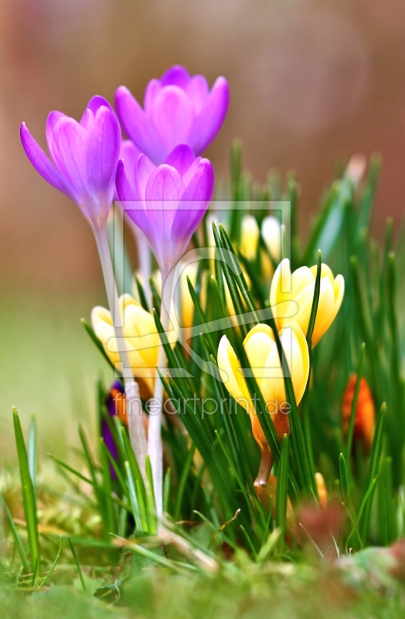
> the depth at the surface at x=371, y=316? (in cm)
Estimated at 35.0 centimeters.
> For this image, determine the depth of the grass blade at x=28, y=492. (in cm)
The camera is 27.7 centimeters from the grass blade at x=28, y=492.
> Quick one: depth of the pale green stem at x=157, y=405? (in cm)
Its depth is about 27.4 centimeters.
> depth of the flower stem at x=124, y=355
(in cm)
The flower stem at x=124, y=355 sits about 27.0 centimeters away.
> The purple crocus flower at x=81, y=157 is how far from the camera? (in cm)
The purple crocus flower at x=81, y=157 sits about 24.8 centimeters away.
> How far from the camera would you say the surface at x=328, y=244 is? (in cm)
Roughly 40.0 centimeters from the viewpoint.
